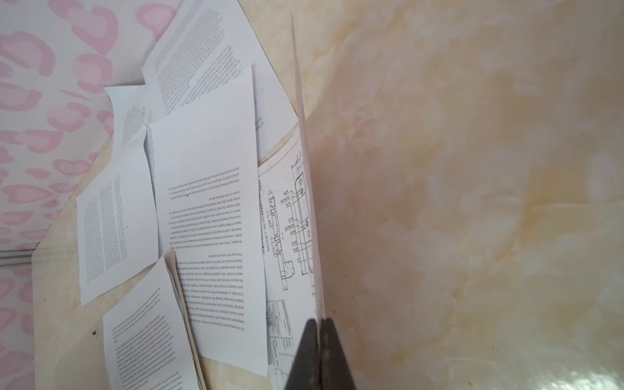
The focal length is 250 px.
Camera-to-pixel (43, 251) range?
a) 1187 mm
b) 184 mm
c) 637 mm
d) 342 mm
c
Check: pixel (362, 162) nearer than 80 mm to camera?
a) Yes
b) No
b
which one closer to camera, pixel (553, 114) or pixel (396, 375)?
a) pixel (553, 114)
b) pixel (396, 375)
a
